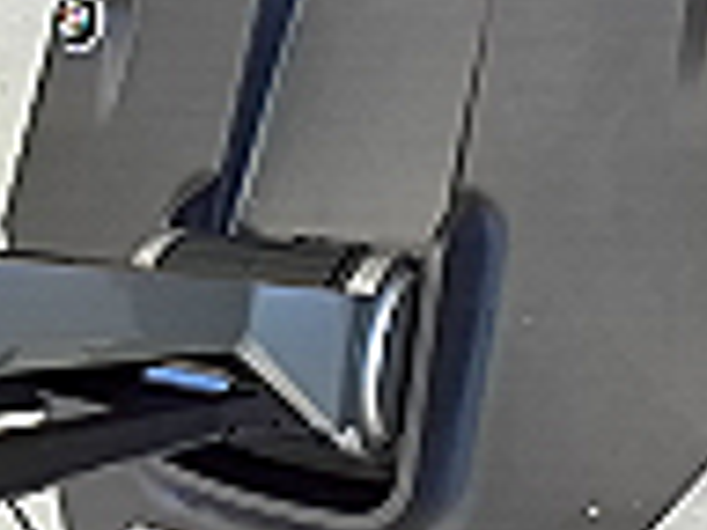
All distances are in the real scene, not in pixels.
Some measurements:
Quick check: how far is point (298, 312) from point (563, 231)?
approx 17.9 cm

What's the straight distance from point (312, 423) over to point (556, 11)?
Looks like 30.2 cm.

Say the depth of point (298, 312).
31.3 cm.

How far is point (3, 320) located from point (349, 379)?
19.5 cm

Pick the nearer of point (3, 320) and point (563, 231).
Point (3, 320) is nearer the lens.

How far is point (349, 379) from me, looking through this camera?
35.0 cm, roughly.

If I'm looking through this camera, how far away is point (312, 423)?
Depth: 33.1 cm.

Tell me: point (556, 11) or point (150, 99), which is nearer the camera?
Point (556, 11) is in front.

